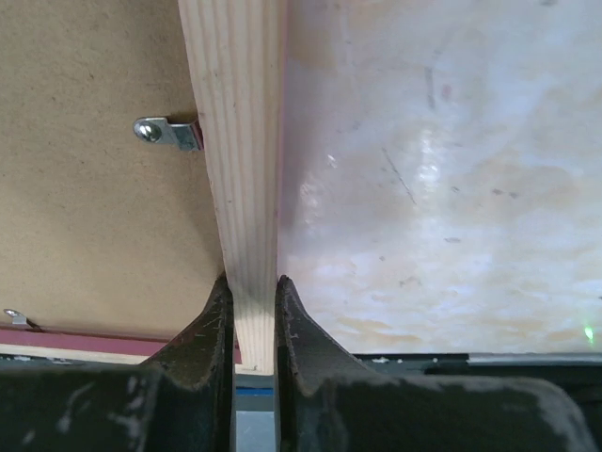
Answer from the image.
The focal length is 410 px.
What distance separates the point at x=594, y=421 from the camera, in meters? 0.23 m
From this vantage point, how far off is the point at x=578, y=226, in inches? 5 in
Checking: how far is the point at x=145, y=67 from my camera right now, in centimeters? 9 cm
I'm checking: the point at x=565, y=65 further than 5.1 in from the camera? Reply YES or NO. NO
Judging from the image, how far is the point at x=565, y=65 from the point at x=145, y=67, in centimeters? 9 cm
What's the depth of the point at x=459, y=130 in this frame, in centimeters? 11 cm
